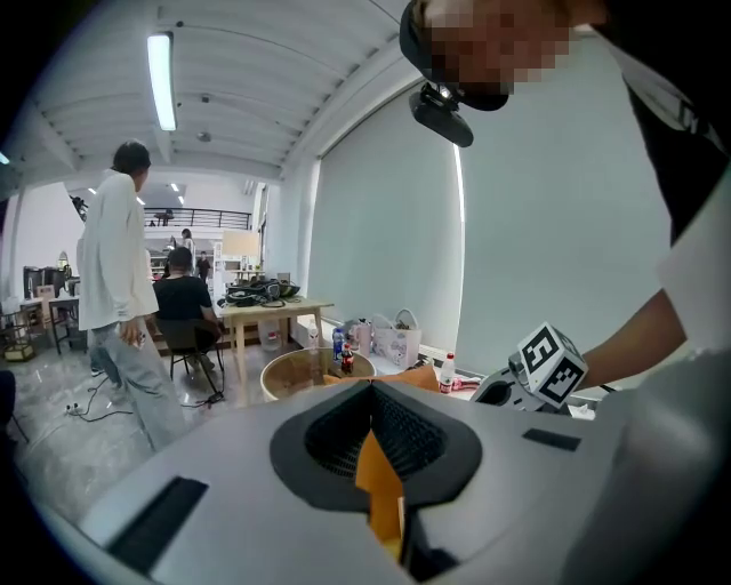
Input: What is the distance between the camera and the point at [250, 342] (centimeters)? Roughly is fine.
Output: Approx. 206 cm
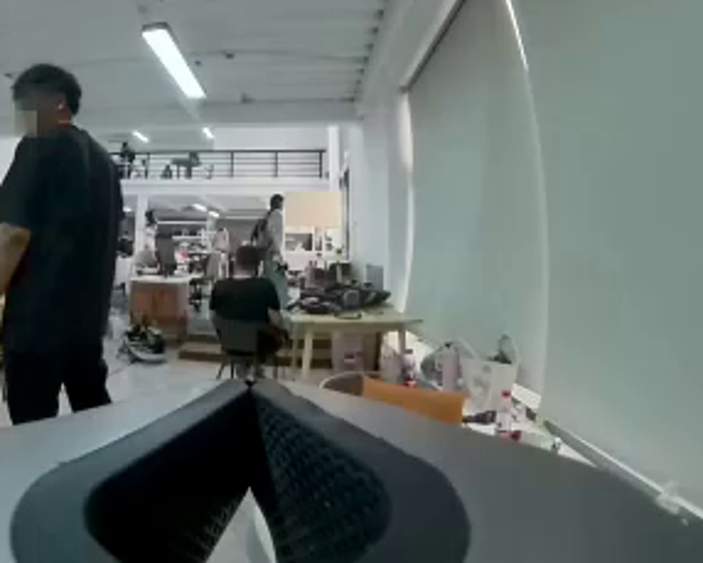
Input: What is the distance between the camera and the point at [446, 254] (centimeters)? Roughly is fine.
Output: Approx. 252 cm
